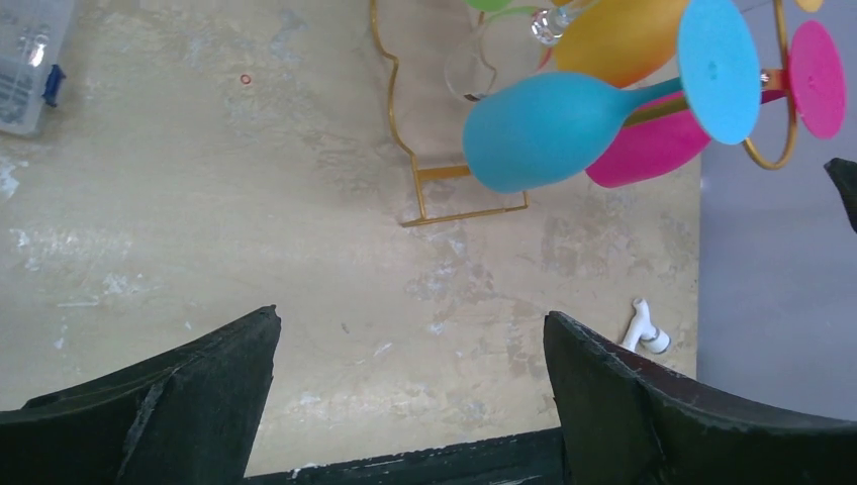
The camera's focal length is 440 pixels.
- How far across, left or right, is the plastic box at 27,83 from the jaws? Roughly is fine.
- Left by 29 centimeters
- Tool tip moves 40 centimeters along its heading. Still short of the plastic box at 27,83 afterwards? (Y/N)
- N
